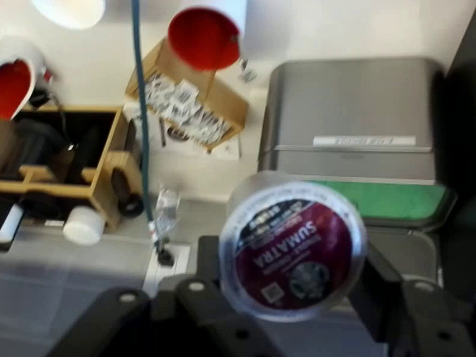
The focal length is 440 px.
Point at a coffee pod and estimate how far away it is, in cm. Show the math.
Location: (293, 256)
Endpoints: (270, 321), (311, 183)
Size in pixels = √((311 - 270)² + (321 - 183)²) = 144 px
Physical size ≈ 4.7 cm
Distance from the camera = focal length × physical size / size in pixels = 440 × 4.7 / 144 = 14.4 cm
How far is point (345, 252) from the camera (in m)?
0.142
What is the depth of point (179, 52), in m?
0.532
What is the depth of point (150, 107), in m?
0.689
